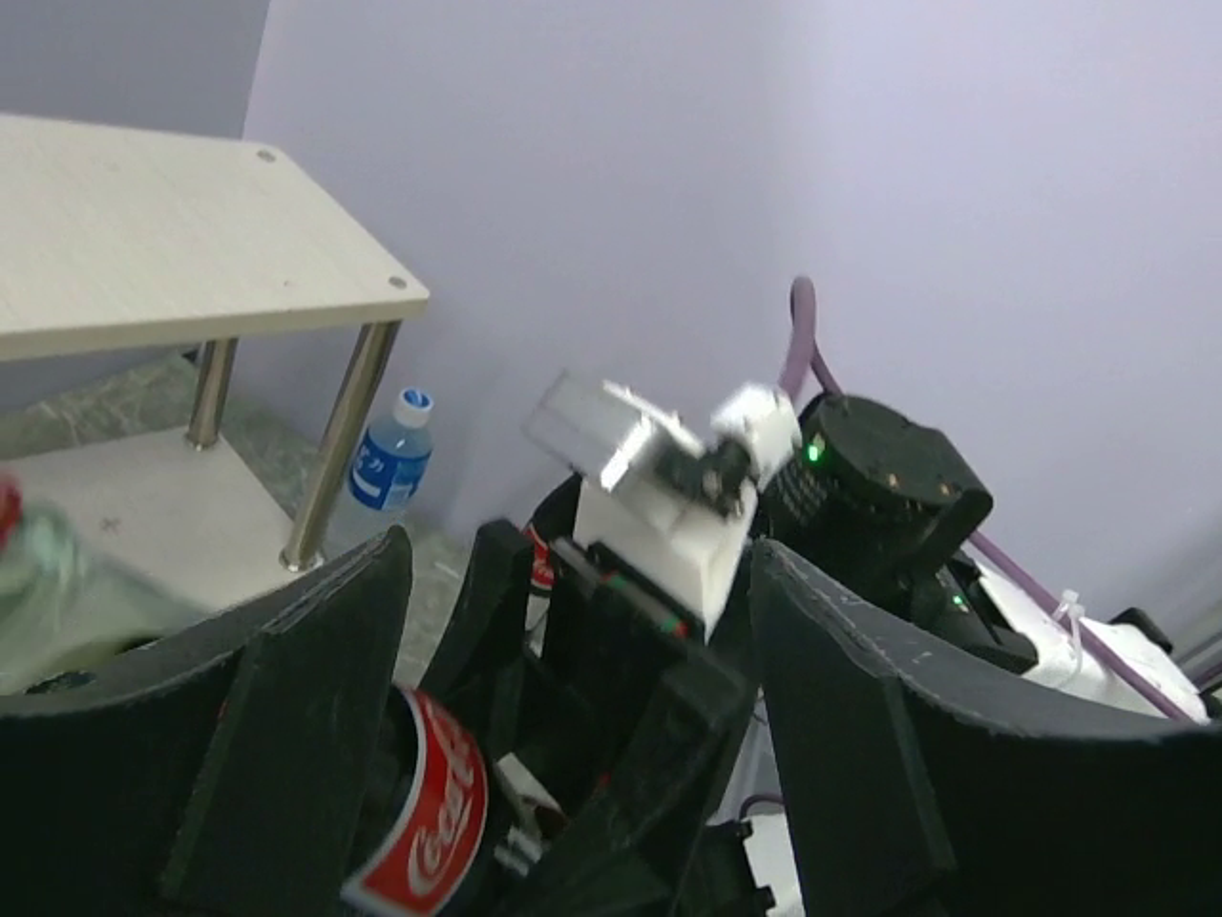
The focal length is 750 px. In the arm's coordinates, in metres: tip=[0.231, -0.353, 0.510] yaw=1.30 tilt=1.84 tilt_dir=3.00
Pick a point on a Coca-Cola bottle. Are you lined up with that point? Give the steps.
Coca-Cola bottle: at (443, 845)
Where the gripper would land if lowered vertically: (461, 742)
Error right in the image: about 0.003 m
Error up in the image: about -0.021 m
Image right, in the arm's axes = (cos(yaw), sin(yaw)) = (cos(1.30), sin(1.30)) = (0.267, 0.964)
Image up, in the arm's axes = (-sin(yaw), cos(yaw)) = (-0.964, 0.267)
Move = error right * image right + error up * image up = 0.003 * (0.267, 0.964) + (-0.021) * (-0.964, 0.267) = (0.021, -0.003) m
Target = tip + move = (0.231, -0.353) + (0.021, -0.003) = (0.252, -0.356) m
Length of the move = sqrt(0.021^2 + (-0.003)^2) = 0.021 m
Lined up (within 0.02 m)? 0.021 >= 0.02, so no
